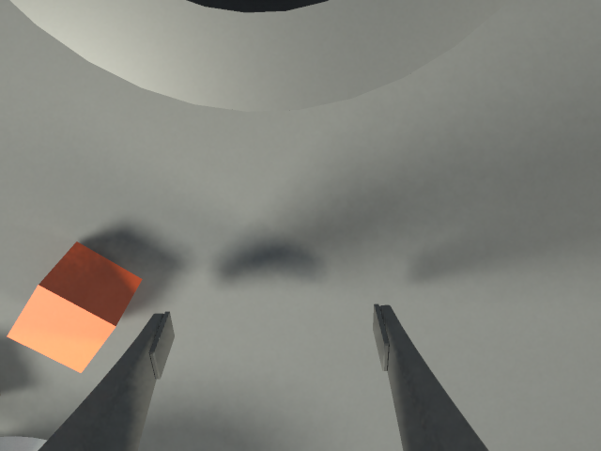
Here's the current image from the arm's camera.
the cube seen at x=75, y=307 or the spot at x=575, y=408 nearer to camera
The cube seen at x=75, y=307.
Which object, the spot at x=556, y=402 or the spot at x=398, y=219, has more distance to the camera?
The spot at x=556, y=402.
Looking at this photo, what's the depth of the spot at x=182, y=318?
About 6.6 inches.
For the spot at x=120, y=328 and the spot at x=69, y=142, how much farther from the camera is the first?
About 1.3 inches.
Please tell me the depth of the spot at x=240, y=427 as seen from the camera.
About 7.6 inches.
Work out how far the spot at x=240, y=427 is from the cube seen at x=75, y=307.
About 3.7 inches.
